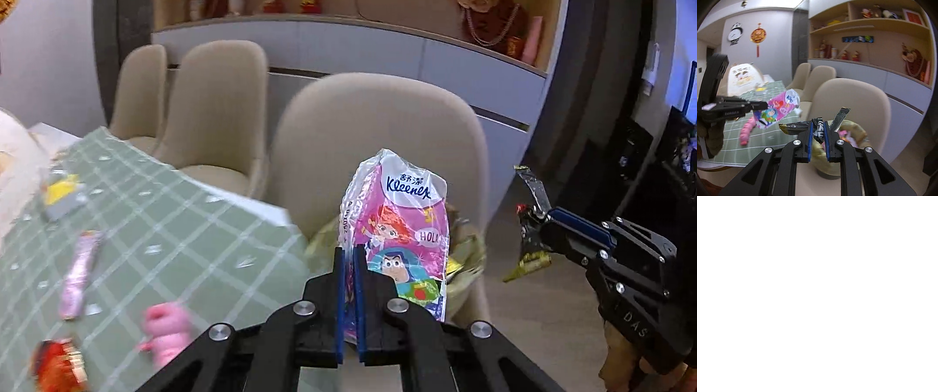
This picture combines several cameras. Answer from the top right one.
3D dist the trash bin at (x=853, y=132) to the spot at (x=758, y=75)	83.4 cm
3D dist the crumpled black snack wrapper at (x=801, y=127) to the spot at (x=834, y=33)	155.8 cm
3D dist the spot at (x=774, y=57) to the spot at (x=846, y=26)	171.5 cm
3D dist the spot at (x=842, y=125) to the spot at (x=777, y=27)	242.4 cm
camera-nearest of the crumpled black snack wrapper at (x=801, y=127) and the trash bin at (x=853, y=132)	The crumpled black snack wrapper
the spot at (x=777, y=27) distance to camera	153.4 cm
